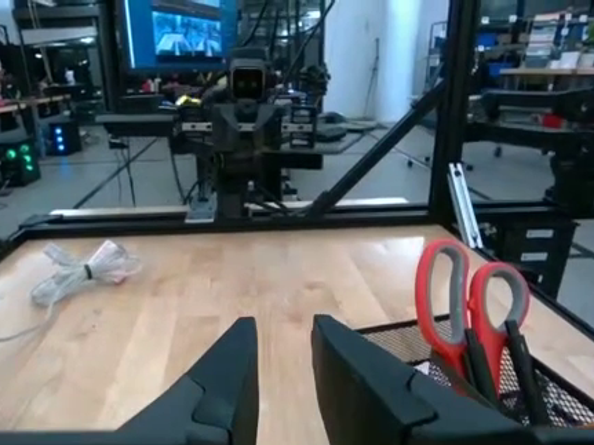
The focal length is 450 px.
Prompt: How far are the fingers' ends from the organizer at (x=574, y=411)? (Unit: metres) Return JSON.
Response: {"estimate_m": 0.365}

